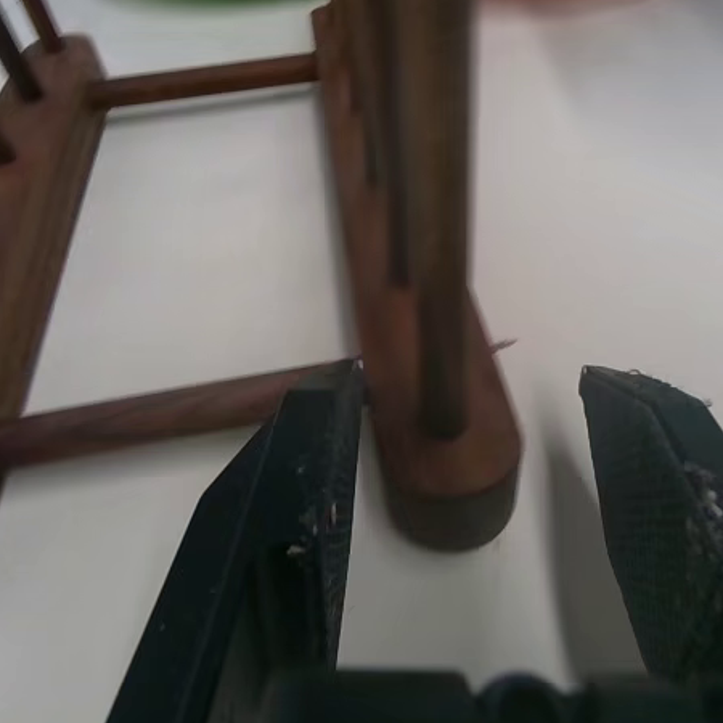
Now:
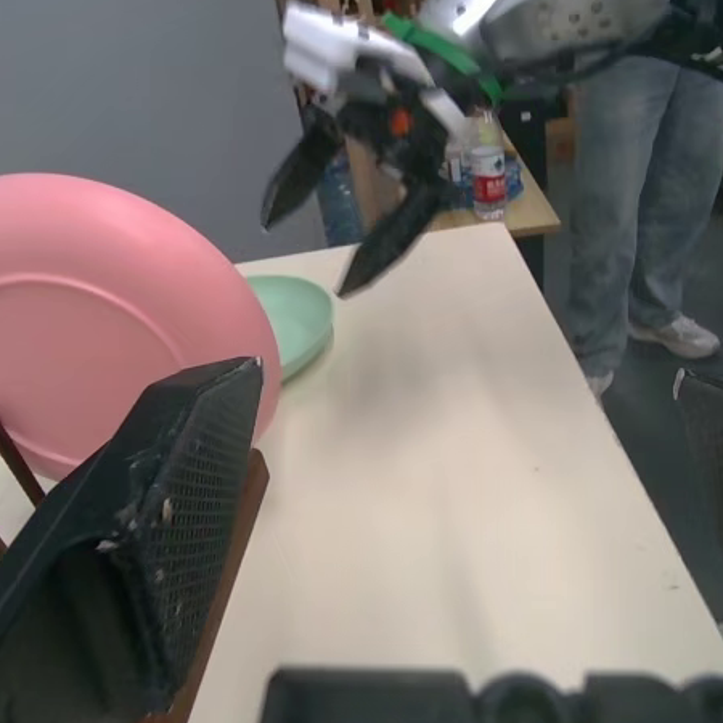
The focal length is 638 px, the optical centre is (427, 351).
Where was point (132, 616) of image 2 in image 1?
on the gripper
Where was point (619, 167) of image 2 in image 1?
out of view
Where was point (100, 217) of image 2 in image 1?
out of view
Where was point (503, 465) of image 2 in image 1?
[714, 63]
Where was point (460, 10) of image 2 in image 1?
out of view
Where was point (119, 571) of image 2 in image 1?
on the gripper
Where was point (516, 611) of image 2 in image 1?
out of view
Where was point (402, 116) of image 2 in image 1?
out of view
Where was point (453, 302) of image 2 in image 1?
out of view
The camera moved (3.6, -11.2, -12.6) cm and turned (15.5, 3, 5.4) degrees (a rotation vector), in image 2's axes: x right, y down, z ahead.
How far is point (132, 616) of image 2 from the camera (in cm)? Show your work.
In image 1: it moves with the camera, so can't triangulate
Depth by eye ≈ 6.3 cm
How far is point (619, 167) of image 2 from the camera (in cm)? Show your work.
In image 1: out of view, so can't triangulate
Depth by eye ≈ 116.5 cm
